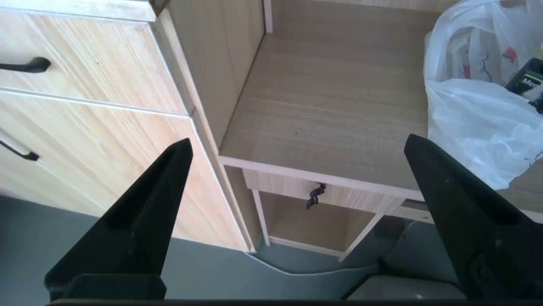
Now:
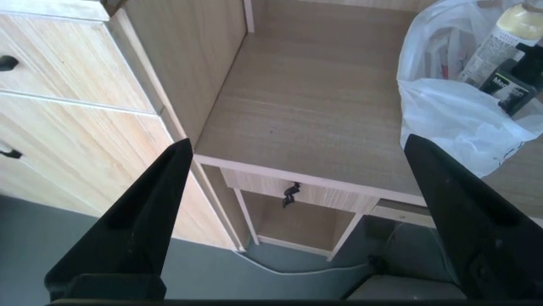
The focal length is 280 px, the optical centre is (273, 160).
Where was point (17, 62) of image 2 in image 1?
[50, 64]
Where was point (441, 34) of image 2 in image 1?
[462, 34]
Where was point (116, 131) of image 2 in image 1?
[142, 133]
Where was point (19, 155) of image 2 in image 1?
[37, 157]
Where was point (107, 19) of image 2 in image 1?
[153, 19]
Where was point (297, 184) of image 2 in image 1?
[323, 186]
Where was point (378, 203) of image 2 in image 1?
[403, 204]
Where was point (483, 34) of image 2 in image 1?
[507, 34]
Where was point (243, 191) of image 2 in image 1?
[261, 192]
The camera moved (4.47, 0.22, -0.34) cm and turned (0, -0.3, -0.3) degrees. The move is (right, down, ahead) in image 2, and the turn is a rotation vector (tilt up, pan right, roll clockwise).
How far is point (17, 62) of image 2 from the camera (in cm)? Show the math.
In image 1: (50, 64)
Lens distortion: too large to triangulate
Depth: about 32.6 cm
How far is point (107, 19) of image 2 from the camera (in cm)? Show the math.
In image 1: (153, 19)
Lens distortion: small
With the camera's turn undone = (153, 19) rotated by (0, 0.3, 0.3) degrees = (155, 19)
Disparity in x = 155 - 107 = 48 px
Pixels from centre = 155 - 273 = -118 px
Depth = (focal length * move right - pixels from centre * move ahead) / disparity = (280 * 4.47 - (-118) * (-0.34)) / 48 = (1251.6 - 40.12) / 48 = 1211.48 / 48 = 25.2 cm
